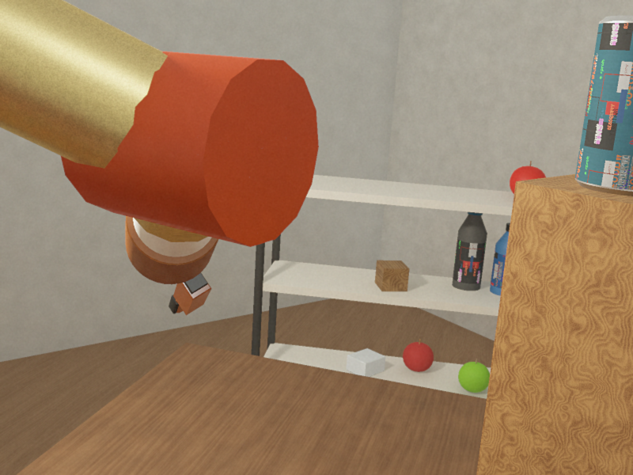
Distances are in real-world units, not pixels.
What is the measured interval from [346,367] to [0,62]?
1.209m

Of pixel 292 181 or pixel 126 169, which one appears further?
pixel 292 181

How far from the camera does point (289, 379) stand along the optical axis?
111.6cm

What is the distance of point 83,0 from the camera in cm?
260.9

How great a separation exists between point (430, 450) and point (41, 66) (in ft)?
2.473

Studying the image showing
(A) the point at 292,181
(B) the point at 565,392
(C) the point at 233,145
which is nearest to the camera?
(C) the point at 233,145

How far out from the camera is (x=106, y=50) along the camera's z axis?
1.141 feet

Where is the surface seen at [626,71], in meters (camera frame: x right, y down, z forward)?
(0.212, -0.113, 0.490)

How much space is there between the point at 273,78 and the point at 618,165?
278 mm

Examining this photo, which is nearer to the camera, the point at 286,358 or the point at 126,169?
the point at 126,169

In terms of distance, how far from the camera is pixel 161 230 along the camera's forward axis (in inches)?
16.81

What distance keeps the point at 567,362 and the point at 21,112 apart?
400mm

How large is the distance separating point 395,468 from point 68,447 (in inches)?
16.03

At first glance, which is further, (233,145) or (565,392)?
(565,392)

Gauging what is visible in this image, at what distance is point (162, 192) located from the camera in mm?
347

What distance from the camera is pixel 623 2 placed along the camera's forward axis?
2629mm

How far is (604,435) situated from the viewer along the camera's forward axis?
0.508m

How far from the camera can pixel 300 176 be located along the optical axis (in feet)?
1.283

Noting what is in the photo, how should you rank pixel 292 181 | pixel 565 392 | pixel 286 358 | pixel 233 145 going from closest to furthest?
pixel 233 145
pixel 292 181
pixel 565 392
pixel 286 358

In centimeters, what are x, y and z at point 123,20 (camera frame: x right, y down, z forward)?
(-73.2, -81.9, 271.3)

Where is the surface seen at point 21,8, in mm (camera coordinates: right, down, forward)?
(-139, -108, 338)

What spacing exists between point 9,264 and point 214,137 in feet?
8.507

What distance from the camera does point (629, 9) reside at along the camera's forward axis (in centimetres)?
261.3
